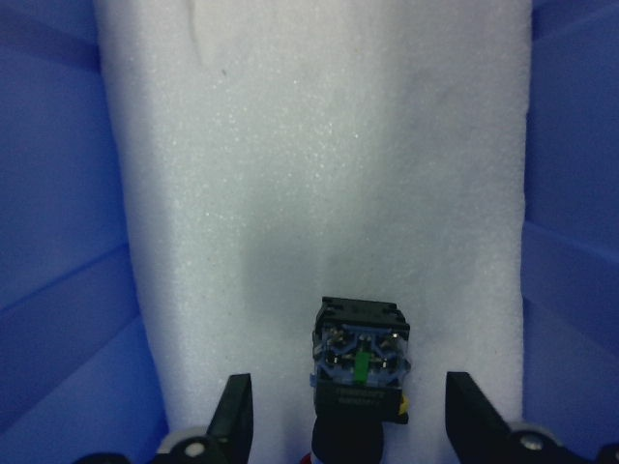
Tell which is farther away: the surface at (433, 189) or the surface at (568, 22). Tell me briefly.
Answer:
That would be the surface at (433, 189).
How far is the surface at (585, 390) from where the picture was taken? No need to be exact. Tell me briefly.
Answer:
It's roughly 15 cm from the lens.
Estimate depth: the surface at (260, 392). No need to be exact. Tell me briefly.
Answer:
Roughly 20 cm from the viewpoint.
please estimate depth for the surface at (595, 386)
No need to be exact. Tell me briefly.
Answer:
I'd estimate 15 cm.
